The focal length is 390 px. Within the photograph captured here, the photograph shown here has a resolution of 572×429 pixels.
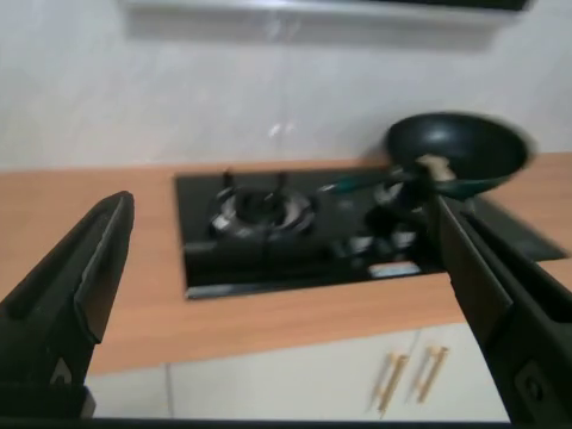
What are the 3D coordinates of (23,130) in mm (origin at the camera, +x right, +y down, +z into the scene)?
(-600, -192, 829)

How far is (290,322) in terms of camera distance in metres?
0.572

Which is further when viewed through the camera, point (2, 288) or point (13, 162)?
point (13, 162)

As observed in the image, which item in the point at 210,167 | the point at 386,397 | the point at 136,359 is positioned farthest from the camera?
the point at 210,167

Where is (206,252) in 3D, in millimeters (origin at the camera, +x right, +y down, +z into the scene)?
(-142, 67, 677)

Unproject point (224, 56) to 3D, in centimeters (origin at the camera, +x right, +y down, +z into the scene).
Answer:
(-14.1, -35.8, 86.8)

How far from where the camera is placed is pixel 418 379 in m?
0.718

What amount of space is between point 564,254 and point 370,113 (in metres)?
0.548

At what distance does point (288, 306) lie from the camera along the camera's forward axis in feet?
1.959

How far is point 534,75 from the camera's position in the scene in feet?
3.613

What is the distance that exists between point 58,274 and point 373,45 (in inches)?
39.33

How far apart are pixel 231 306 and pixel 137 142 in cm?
54.4

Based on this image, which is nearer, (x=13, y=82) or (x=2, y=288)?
(x=2, y=288)

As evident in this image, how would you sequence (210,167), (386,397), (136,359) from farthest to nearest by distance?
(210,167) → (386,397) → (136,359)

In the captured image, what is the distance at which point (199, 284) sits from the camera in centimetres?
60.6

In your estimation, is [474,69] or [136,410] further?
[474,69]

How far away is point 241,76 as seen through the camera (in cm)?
90.5

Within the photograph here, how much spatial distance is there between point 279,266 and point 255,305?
0.330 feet

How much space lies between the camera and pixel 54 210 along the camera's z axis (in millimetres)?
733

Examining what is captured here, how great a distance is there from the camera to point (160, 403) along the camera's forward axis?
1.813ft

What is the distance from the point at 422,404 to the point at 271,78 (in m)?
0.780

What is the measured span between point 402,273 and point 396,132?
40.7 cm

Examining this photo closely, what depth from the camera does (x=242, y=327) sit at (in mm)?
551
